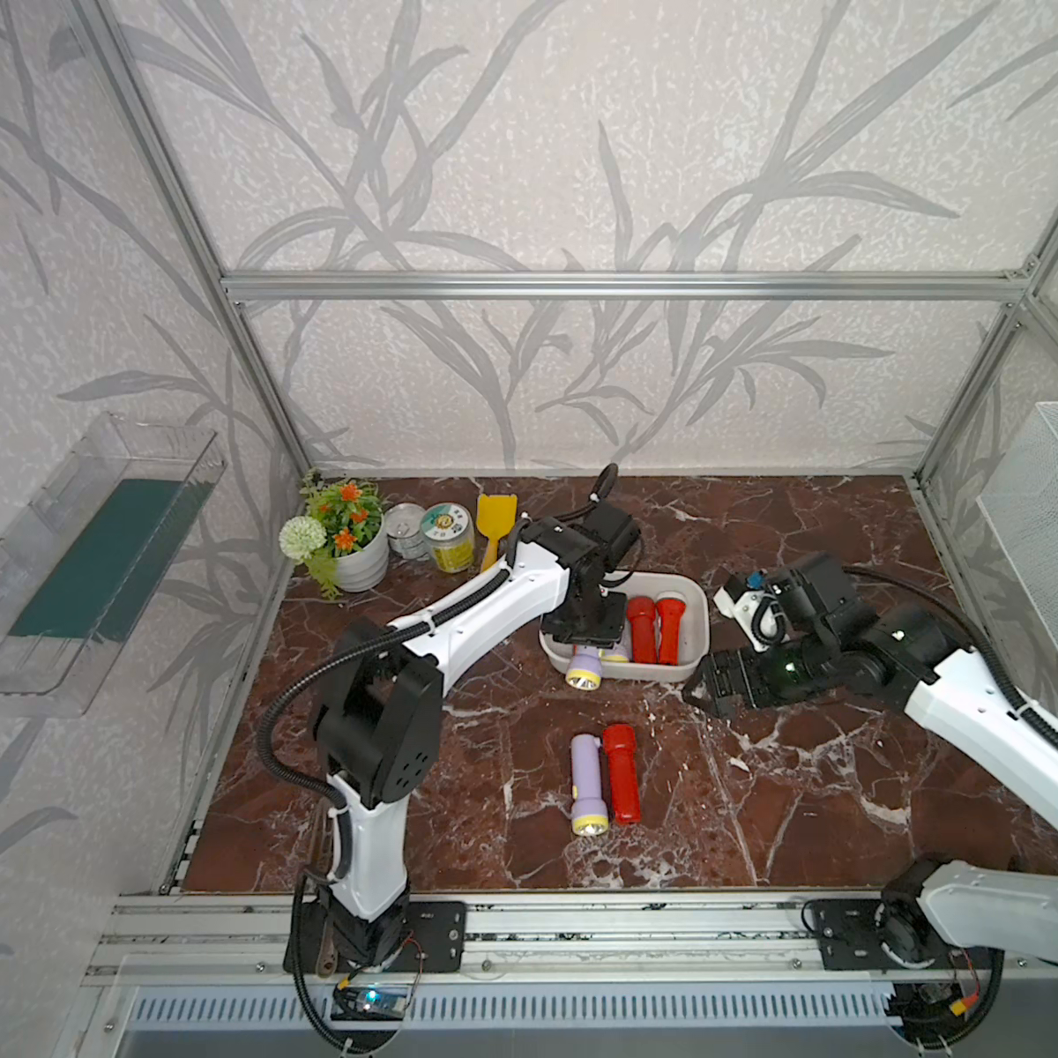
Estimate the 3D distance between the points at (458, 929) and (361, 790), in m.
0.350
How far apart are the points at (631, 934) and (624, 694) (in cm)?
30.1
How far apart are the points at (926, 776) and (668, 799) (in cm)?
35.2
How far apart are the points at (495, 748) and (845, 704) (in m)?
0.507
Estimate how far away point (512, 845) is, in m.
0.824
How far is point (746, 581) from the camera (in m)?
0.716
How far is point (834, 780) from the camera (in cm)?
87.5
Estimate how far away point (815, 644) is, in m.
0.622
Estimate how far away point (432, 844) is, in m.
0.824
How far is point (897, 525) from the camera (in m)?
1.161
